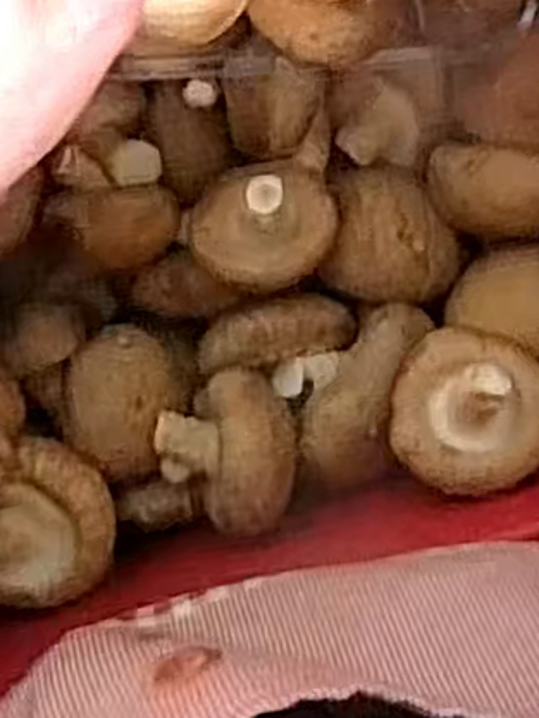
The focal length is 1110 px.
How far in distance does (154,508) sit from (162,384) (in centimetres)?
4.2

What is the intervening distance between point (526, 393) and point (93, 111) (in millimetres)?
164

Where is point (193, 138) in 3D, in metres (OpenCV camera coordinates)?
(-0.025, -0.073, 0.367)

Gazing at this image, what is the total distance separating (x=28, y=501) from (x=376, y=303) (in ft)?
0.404

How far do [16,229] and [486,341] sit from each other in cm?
14.8

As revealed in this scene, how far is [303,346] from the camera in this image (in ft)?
1.172

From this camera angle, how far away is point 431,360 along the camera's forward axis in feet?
1.095

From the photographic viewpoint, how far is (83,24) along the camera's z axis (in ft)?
0.889

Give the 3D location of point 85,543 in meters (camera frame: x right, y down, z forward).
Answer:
(-0.054, 0.054, 0.346)

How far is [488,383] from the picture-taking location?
319mm

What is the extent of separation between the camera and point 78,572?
348mm

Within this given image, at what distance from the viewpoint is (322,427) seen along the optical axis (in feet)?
1.146

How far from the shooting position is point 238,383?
341 millimetres

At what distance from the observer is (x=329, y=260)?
0.360m

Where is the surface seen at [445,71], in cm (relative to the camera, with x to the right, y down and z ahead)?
(5.7, -9.3, 35.0)

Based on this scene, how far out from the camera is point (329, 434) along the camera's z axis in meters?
0.349

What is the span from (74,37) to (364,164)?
12.3 cm
